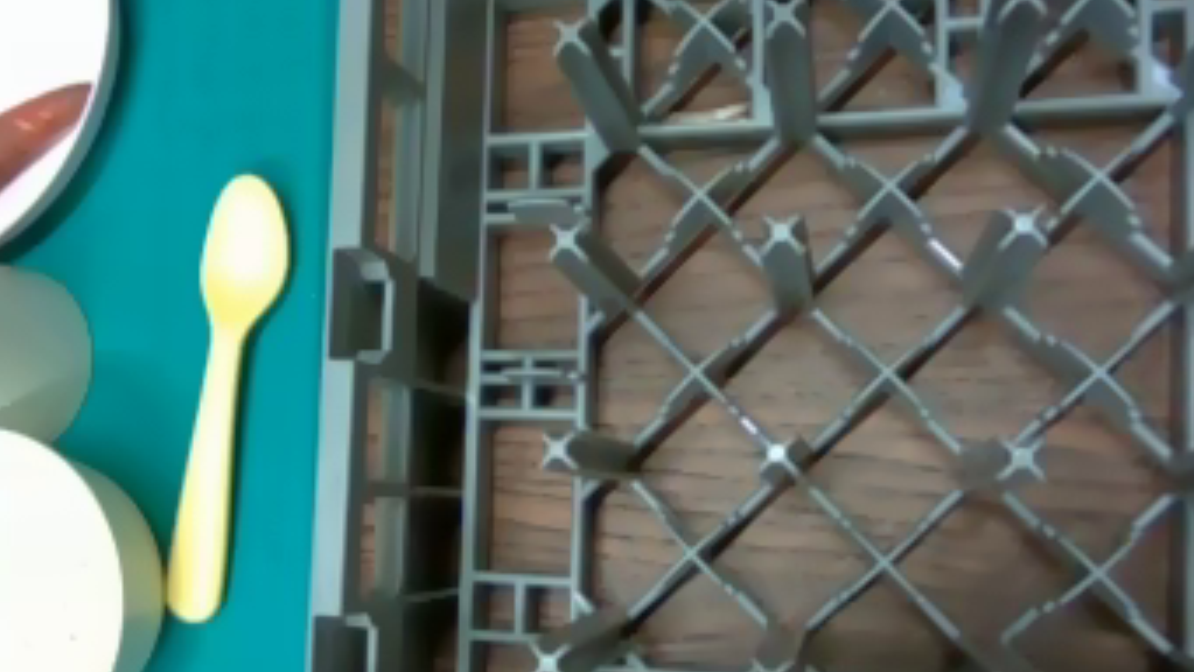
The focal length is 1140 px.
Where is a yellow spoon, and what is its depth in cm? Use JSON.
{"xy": [243, 253], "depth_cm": 40.6}
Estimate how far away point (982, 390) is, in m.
0.332
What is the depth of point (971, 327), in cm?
33.4
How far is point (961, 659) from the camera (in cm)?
32.8
